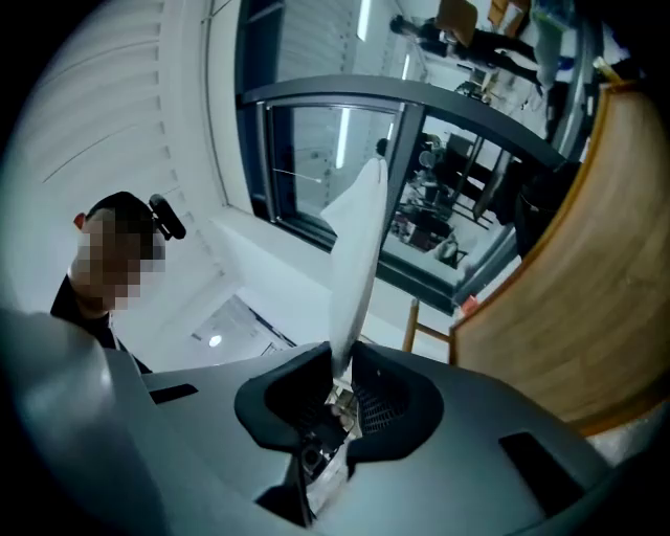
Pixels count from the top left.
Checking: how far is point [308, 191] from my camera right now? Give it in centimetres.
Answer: About 104.5 cm.
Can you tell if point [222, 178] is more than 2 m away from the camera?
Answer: No.
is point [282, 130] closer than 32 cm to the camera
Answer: No.
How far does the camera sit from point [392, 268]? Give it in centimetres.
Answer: About 98.2 cm.
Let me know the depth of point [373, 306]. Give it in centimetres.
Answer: About 80.7 cm.
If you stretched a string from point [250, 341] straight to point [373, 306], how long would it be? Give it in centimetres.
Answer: About 602.8 cm.
